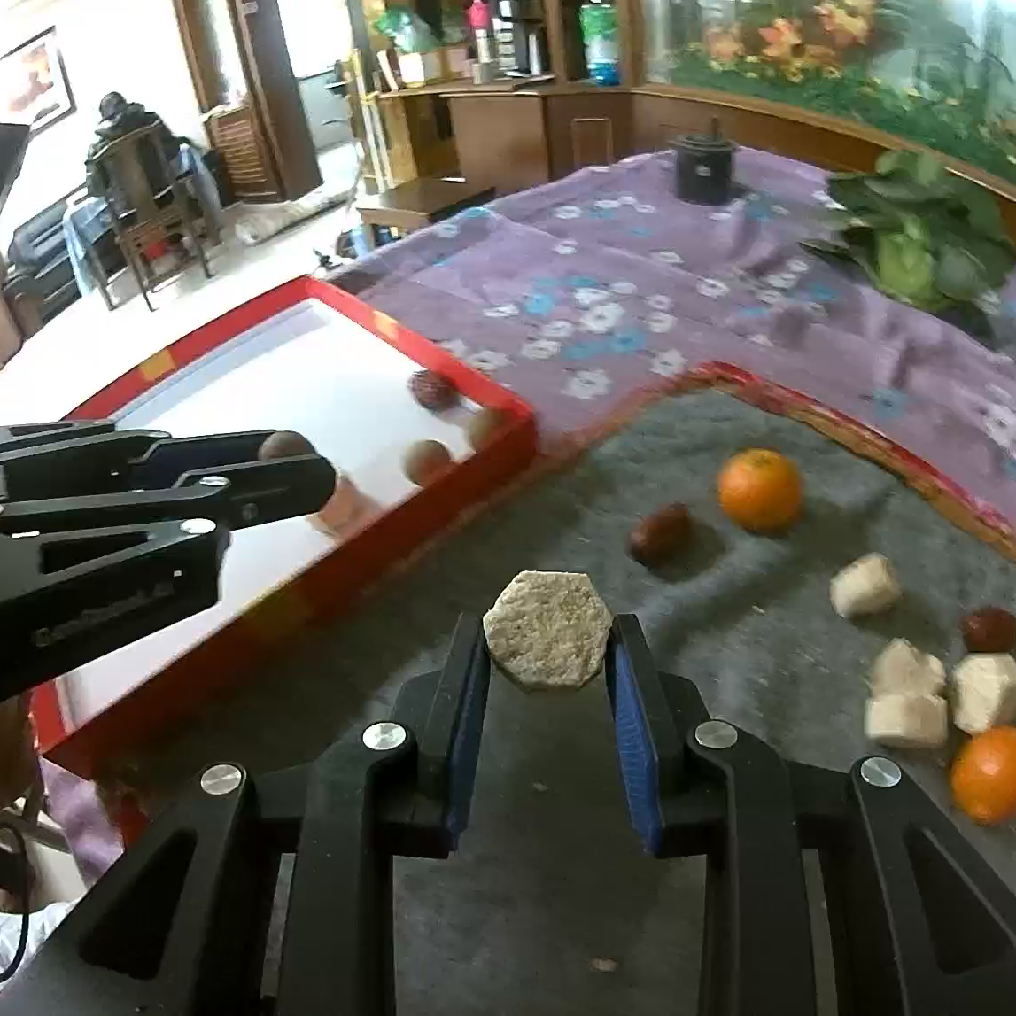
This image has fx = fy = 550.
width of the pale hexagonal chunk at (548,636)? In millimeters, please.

26 mm

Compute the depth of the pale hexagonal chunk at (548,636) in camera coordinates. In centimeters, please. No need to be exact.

11 cm

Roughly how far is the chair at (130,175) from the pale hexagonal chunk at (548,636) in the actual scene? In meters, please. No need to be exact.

3.07 m

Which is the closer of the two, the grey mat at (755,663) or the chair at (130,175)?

The grey mat

